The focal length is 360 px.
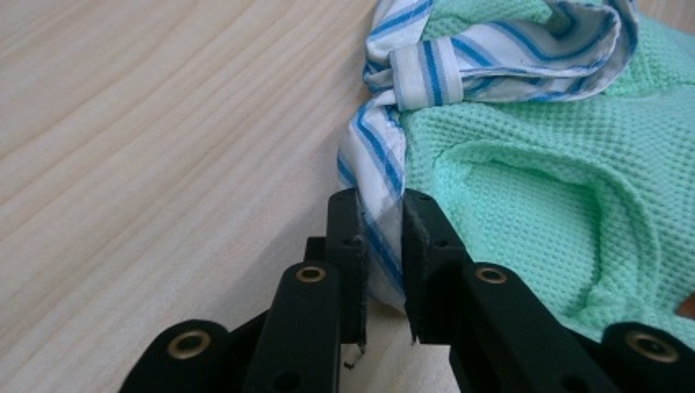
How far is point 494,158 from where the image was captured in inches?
4.39

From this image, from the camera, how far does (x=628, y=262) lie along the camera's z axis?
0.326 feet

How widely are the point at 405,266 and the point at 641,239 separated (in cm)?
7.1

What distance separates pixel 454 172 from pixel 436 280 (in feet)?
0.147

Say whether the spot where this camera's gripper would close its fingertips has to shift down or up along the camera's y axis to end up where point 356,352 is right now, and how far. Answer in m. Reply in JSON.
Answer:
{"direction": "down", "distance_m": 0.040}

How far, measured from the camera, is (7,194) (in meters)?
0.116

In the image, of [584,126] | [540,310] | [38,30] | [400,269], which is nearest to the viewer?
[540,310]

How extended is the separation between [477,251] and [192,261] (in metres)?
0.087

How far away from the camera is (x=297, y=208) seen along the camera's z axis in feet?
0.400

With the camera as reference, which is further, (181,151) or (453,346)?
(181,151)

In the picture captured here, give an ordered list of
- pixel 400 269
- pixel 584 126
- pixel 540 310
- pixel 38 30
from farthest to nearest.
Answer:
pixel 38 30 > pixel 584 126 > pixel 400 269 > pixel 540 310

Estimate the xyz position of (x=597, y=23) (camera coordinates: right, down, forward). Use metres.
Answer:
(0.077, -0.054, 0.109)

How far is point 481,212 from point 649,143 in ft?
0.187

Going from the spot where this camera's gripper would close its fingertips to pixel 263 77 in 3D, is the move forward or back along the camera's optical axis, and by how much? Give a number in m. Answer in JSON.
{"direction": "forward", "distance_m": 0.028}

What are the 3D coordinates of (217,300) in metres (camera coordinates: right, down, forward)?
(-0.040, 0.032, 0.109)

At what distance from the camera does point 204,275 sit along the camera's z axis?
112 mm

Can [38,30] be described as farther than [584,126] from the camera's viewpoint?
Yes

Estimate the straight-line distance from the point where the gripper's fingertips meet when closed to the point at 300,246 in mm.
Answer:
27

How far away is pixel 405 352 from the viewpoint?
4.25 inches

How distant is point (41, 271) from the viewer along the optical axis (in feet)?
0.356

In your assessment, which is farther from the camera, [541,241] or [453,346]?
[541,241]

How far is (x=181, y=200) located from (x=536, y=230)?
4.47 inches

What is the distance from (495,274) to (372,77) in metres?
0.077

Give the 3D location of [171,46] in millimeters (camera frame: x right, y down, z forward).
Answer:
(-72, -61, 143)

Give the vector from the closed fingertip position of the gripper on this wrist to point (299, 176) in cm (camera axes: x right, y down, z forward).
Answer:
(-2.7, -1.5, 1.3)

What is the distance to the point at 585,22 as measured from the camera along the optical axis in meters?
0.114

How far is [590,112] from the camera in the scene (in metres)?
0.109
